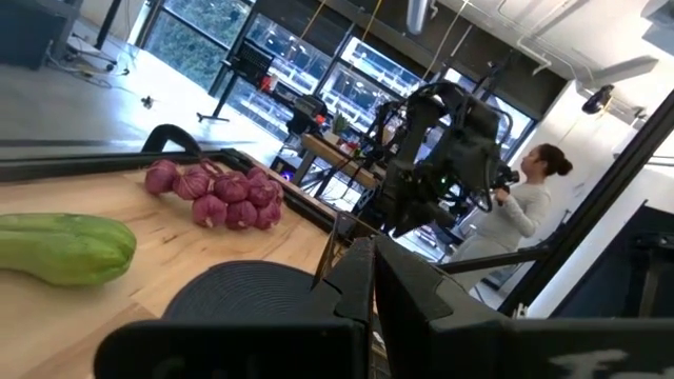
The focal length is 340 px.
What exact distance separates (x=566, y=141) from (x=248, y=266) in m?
4.74

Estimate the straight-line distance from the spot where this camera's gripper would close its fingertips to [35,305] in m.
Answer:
0.30

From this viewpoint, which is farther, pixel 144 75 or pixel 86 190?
pixel 144 75

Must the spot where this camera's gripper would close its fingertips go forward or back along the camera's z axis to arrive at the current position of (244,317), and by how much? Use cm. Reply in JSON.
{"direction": "forward", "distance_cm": 26.8}

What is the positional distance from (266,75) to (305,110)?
95.7 centimetres

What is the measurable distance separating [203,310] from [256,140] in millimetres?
4249

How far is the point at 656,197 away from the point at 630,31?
1.59 m

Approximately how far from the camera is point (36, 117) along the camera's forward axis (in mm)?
2290

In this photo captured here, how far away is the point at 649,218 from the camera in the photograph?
9.898 ft

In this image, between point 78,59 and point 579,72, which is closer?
point 78,59

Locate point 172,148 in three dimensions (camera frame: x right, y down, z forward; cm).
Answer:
(-33.8, -8.8, 68.4)

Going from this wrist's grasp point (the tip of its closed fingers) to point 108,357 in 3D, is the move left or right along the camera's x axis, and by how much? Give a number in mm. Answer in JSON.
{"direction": "left", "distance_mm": 35}

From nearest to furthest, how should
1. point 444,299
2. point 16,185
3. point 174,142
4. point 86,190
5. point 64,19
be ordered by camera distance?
point 444,299 → point 16,185 → point 86,190 → point 174,142 → point 64,19

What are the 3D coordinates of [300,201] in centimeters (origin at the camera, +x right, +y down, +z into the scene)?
(-9.4, 2.1, 81.4)

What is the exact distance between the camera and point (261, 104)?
4361mm

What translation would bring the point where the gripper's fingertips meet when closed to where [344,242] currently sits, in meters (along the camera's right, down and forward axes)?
(0.000, 0.090, 0.640)

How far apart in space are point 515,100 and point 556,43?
74.8 centimetres

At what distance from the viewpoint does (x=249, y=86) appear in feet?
14.32

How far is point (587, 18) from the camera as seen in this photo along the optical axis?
332.2 cm

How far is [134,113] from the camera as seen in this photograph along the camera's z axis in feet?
11.20

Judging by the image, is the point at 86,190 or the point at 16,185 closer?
the point at 16,185

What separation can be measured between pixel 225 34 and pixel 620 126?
5010mm

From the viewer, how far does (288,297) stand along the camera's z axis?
18.11 inches

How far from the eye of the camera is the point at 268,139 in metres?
4.39

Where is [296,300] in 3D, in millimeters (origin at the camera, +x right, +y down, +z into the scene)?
(-59, 147, 463)

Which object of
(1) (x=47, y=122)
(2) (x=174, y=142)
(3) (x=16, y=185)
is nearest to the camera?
(3) (x=16, y=185)

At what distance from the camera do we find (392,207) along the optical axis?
26.20 inches
